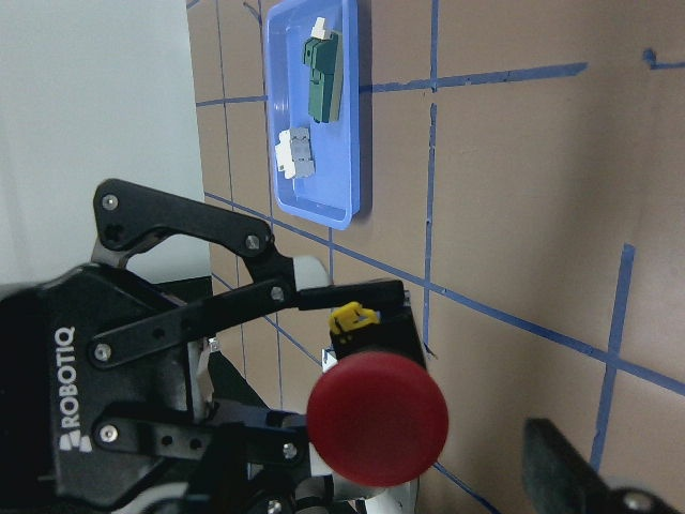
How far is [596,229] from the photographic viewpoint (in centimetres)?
41.7

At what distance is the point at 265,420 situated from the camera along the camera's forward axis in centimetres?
17.9

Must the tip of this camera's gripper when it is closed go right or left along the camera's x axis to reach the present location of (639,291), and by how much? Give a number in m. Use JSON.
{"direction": "right", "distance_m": 0.222}

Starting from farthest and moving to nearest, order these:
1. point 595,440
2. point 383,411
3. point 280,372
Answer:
point 280,372, point 595,440, point 383,411

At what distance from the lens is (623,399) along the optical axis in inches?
16.57

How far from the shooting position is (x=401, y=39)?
1.920 feet

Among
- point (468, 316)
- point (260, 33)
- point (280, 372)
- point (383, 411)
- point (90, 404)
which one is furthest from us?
point (280, 372)

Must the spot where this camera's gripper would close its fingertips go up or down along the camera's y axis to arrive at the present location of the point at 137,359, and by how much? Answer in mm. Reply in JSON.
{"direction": "up", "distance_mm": 24}

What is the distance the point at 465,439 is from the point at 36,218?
1247 millimetres

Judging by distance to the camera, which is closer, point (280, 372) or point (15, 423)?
point (15, 423)

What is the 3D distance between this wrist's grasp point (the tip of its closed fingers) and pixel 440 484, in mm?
575

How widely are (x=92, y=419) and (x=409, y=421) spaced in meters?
0.10

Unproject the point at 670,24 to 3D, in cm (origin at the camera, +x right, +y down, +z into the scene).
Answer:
(22.7, -16.3, 34.4)

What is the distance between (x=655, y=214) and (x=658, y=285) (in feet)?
0.18

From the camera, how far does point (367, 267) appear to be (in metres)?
0.73

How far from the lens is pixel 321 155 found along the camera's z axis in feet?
2.60

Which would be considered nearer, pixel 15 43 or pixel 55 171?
pixel 15 43

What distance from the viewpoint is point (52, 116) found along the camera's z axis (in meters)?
1.28

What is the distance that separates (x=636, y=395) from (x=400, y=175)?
353 millimetres

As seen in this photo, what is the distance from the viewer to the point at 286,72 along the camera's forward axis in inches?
33.35

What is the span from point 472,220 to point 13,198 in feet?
4.11

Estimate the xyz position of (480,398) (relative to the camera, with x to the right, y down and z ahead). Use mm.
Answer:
(155, 163, 572)

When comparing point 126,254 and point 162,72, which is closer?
point 126,254

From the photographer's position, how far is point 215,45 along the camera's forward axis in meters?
1.13

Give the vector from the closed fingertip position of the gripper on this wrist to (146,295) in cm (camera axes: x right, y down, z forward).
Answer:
(-8.0, -4.5, 1.1)

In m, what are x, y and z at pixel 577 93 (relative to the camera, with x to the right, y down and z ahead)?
(0.193, -0.136, 0.412)

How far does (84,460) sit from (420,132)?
0.50m
